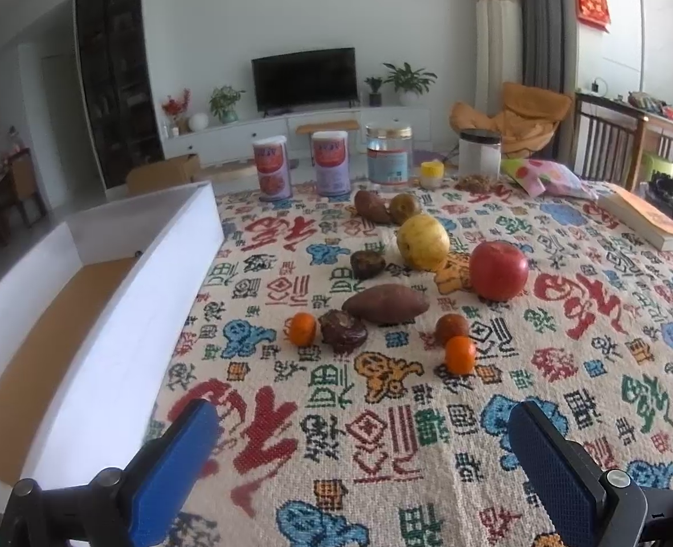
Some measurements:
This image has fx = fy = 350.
From the camera's point of view, which is nearer: the spot at pixel (x=625, y=186) or the spot at pixel (x=236, y=13)?
Answer: spot at pixel (x=625, y=186)
Say whether the spot at pixel (x=463, y=282) sits closer to the lens than the spot at pixel (x=268, y=529) does.
Answer: No
which of the spot at pixel (x=553, y=379) and the spot at pixel (x=202, y=420) does the camera see from farther away
Answer: spot at pixel (x=553, y=379)
How far off is the spot at pixel (x=195, y=370) from whoever took this picture in cm? Just the number.
Answer: 32.0
